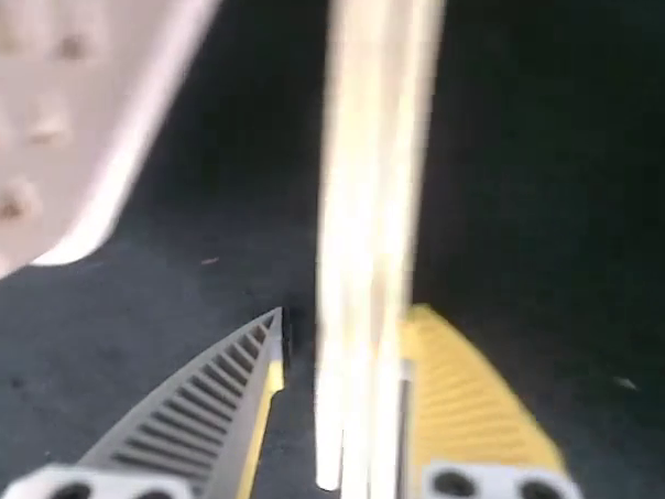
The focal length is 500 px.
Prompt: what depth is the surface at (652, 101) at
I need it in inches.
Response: 3.7 in

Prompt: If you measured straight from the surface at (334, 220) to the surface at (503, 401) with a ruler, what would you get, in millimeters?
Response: 49 mm

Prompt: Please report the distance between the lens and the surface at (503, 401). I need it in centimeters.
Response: 9.3 cm

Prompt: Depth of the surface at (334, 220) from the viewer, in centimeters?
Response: 10.9 cm

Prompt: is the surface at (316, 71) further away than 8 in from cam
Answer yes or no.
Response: no

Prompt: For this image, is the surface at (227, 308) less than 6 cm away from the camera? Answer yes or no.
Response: no

